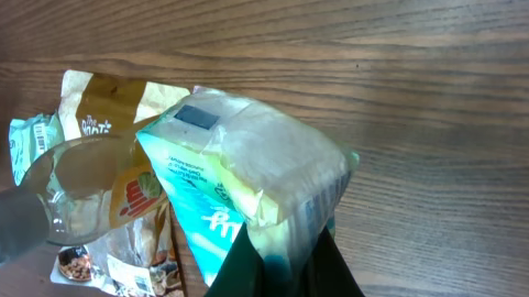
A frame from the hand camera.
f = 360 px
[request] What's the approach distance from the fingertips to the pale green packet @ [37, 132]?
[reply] 238mm more.
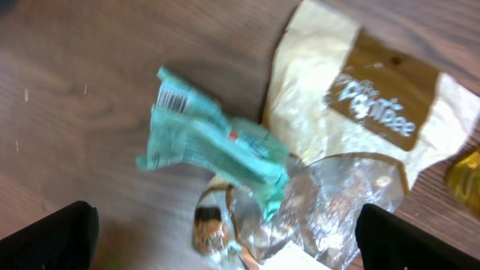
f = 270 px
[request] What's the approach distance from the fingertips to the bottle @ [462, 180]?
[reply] 85mm more.
